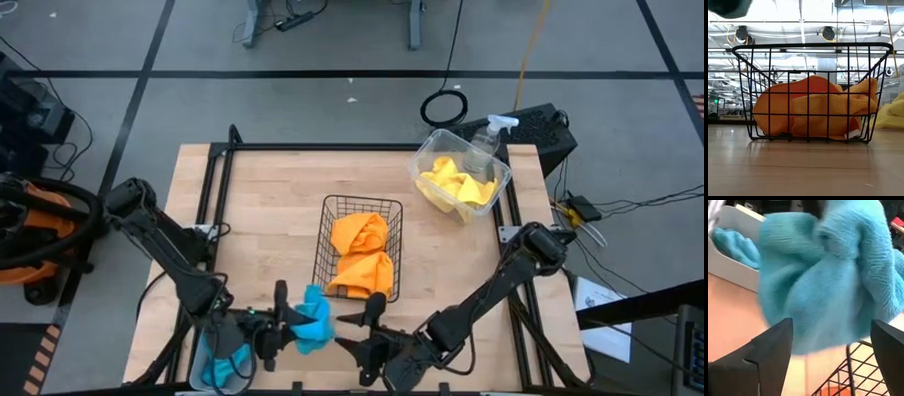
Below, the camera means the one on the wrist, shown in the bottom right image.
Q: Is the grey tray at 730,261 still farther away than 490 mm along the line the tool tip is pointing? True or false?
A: False.
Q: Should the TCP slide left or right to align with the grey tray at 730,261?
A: Left.
